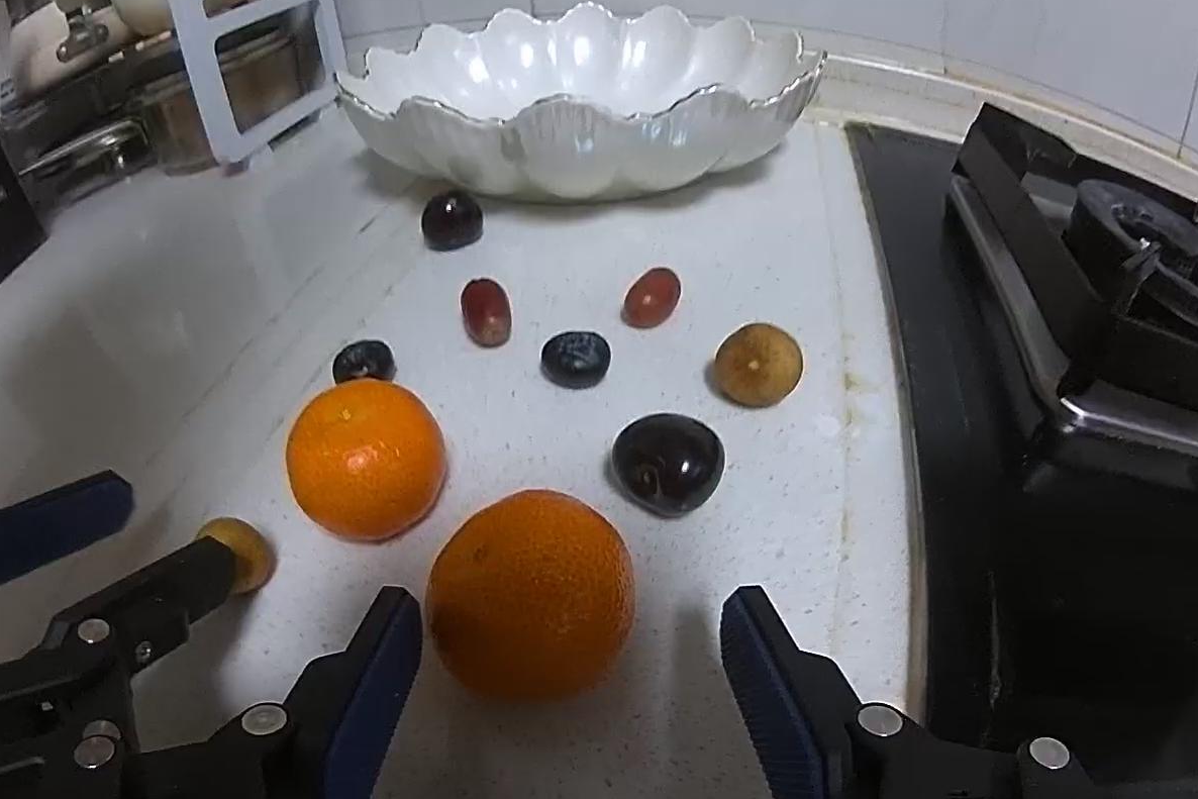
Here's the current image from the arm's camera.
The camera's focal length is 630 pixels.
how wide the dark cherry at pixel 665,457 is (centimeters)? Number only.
2.9
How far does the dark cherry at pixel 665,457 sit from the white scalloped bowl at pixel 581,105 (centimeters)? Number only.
14.5
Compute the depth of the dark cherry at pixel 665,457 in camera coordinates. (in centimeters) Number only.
15.8
